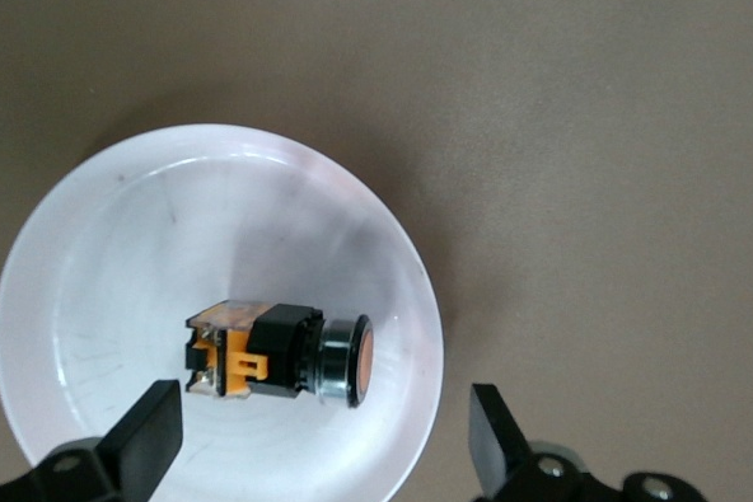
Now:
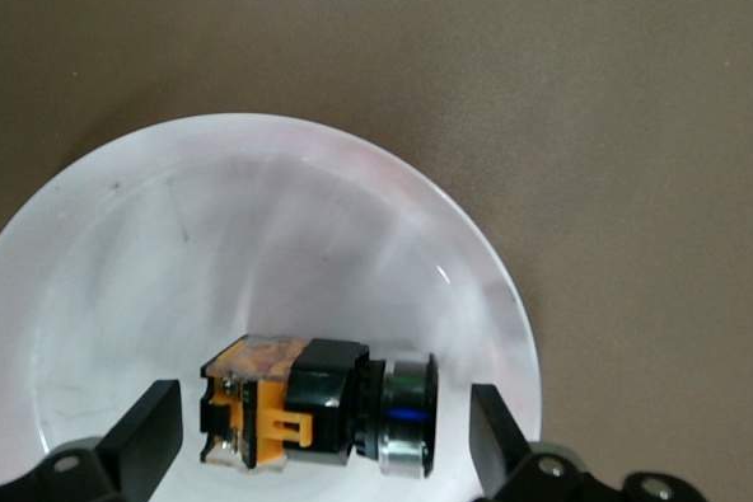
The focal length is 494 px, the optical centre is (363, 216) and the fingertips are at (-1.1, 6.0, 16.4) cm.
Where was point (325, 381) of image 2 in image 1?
[277, 332]
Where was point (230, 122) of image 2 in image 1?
[212, 131]
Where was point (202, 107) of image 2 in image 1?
[190, 117]
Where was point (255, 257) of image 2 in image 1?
[232, 237]
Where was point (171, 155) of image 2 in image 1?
[163, 155]
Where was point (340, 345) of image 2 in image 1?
[296, 308]
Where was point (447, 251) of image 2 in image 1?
[381, 239]
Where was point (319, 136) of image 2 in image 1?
[281, 145]
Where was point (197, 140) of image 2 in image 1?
[184, 144]
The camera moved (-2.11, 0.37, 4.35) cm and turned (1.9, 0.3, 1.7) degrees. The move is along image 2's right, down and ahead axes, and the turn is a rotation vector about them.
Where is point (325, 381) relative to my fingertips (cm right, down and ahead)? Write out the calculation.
Same point in image 1: (277, 332)
Lens distortion: small
Corrected for the turn = (277, 332) rotated by (-1.9, -0.3, -1.7) degrees = (277, 352)
Parallax in x = 277 - 325 = -48 px
Pixels from centre = 277 - 363 = -86 px
Depth = (focal length · move right - pixels from centre · move ahead) / parallax = (494 · (-2.11) - (-86) · 4.35) / (-48) = (-1042.34 - (-374.1)) / (-48) = -668.24 / (-48) = 13.9 cm
Right of the camera = (x - centre x) · depth / focal length = (325 - 363) · 13.9 / 494 = -1.1 cm
Down from the camera = (y - centre y) · depth / focal length = (381 - 216) · 13.9 / 494 = 4.6 cm
From the fingertips = (right, down, depth) - fingertips = (-1.1, 4.6, 13.9) - (-1.1, 6.0, 16.4) = (0.0, -1.4, -2.5) cm
Between the fingers? maybe
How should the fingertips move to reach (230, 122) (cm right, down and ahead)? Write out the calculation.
Same point in image 1: (212, 131)
Lens distortion: small
Corrected for the turn = (212, 131) rotated by (-1.9, -0.3, -1.7) degrees = (208, 152)
Parallax in y = 152 - 122 = 30 px
Pixels from centre = 152 - 216 = -64 px
Depth = (focal length · move down - pixels from centre · move ahead) / parallax = (494 · 0.37 - (-64) · 4.35) / 30 = (182.78 - (-278.4)) / 30 = 461.18 / 30 = 15.4 cm
Right of the camera = (x - centre x) · depth / focal length = (230 - 363) · 15.4 / 494 = -4.1 cm
Down from the camera = (y - centre y) · depth / focal length = (122 - 216) · 15.4 / 494 = -2.9 cm
From the fingertips = (right, down, depth) - fingertips = (-4.1, -2.9, 15.4) - (-1.1, 6.0, 16.4) = (-3.0, -8.9, -1.0) cm
Between the fingers? no
